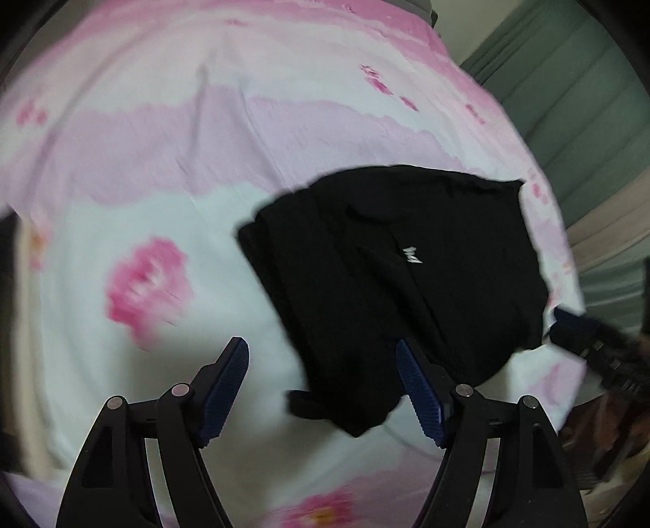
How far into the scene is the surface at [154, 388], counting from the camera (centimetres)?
Estimated at 12 centimetres.
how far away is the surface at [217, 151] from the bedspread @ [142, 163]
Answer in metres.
About 0.07 metres, straight-line.
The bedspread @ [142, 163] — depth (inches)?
6 inches.
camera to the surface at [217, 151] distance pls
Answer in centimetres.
I'd estimate 17 centimetres.
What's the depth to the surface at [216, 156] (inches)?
Roughly 7 inches.
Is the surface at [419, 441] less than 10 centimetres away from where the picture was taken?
No
